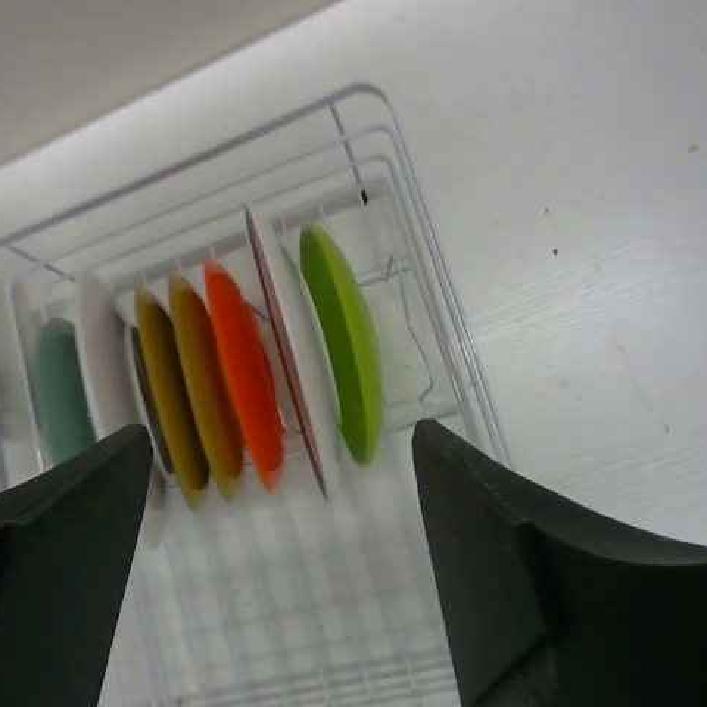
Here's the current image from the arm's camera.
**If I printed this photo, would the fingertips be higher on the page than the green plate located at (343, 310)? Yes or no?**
No.

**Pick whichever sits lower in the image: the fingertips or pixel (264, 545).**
Pixel (264, 545).

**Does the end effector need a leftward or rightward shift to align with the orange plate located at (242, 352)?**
Left.

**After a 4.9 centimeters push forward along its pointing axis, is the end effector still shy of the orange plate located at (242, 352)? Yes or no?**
Yes.

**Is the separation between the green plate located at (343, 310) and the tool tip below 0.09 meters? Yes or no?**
No.

